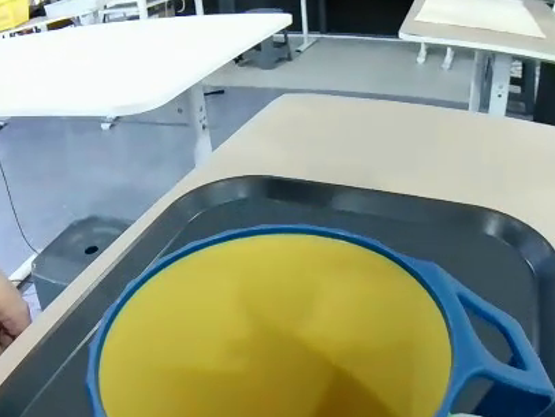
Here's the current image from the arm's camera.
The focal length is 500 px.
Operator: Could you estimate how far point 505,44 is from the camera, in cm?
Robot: 119.3 centimetres
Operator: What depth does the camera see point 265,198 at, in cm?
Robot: 37.1 centimetres
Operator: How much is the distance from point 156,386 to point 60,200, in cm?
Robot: 228.7 centimetres
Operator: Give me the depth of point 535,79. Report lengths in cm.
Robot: 247.4 centimetres
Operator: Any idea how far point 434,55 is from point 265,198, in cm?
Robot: 371.9 centimetres
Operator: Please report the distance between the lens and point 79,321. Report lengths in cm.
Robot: 26.8 centimetres
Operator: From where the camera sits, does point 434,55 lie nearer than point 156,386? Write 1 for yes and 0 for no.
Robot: 0
